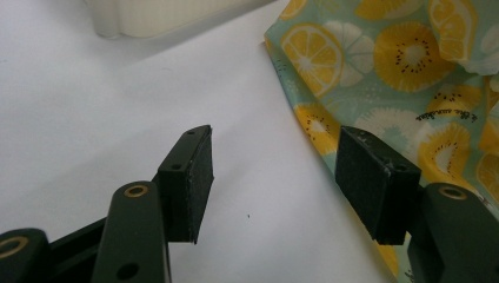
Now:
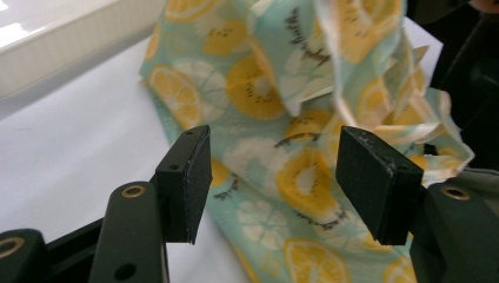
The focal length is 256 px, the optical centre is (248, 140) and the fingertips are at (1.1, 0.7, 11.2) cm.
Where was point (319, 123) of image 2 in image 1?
[468, 101]
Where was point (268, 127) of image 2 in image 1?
[408, 100]
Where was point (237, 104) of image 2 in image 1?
[380, 71]
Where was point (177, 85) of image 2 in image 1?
[318, 45]
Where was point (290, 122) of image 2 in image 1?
[434, 96]
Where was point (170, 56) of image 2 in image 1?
[320, 13]
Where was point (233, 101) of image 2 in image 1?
[377, 68]
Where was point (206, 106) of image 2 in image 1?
[346, 70]
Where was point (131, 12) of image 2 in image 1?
out of view
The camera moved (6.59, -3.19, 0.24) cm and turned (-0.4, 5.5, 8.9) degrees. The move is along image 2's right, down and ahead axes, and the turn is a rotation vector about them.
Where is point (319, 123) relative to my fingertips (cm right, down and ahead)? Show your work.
Same point in image 1: (468, 101)
Lens distortion: small
With the camera's turn undone = (468, 101) rotated by (0.4, -5.5, -8.9) degrees = (421, 73)
Parallax in x = 421 − 319 = 102 px
Pixels from centre = 421 − 248 = 173 px
Depth = (focal length × move right − pixels from centre × move ahead) ÷ parallax = (256 × 6.59 − 173 × 0.24) ÷ 102 = (1687.04 − 41.52) ÷ 102 = 1645.52 ÷ 102 = 16.1 cm
Right of the camera = (x − centre x) × depth ÷ focal length = (319 − 248) × 16.1 ÷ 256 = 4.5 cm
Down from the camera = (y − centre y) × depth ÷ focal length = (123 − 140) × 16.1 ÷ 256 = -1.1 cm
Offset = (right, down, depth) − fingertips = (4.5, -1.1, 16.1) − (1.1, 0.7, 11.2) = (3.4, -1.8, 4.9) cm
If I closed now, would that point be between the fingertips? no
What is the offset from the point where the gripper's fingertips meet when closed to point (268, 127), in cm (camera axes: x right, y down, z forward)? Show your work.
Same point in image 1: (408, 100)
Lens distortion: small
With the camera's turn undone = (408, 100) rotated by (0.4, -5.5, -8.9) degrees = (368, 79)
Parallax in x = 368 − 268 = 100 px
Pixels from centre = 368 − 248 = 120 px
Depth = (focal length × move right − pixels from centre × move ahead) ÷ parallax = (256 × 6.59 − 120 × 0.24) ÷ 100 = (1687.04 − 28.8) ÷ 100 = 1658.24 ÷ 100 = 16.6 cm
Right of the camera = (x − centre x) × depth ÷ focal length = (268 − 248) × 16.6 ÷ 256 = 1.3 cm
Down from the camera = (y − centre y) × depth ÷ focal length = (127 − 140) × 16.6 ÷ 256 = -0.8 cm
Offset = (right, down, depth) − fingertips = (1.3, -0.8, 16.6) − (1.1, 0.7, 11.2) = (0.2, -1.5, 5.4) cm
If I closed now, would that point be between the fingertips? no
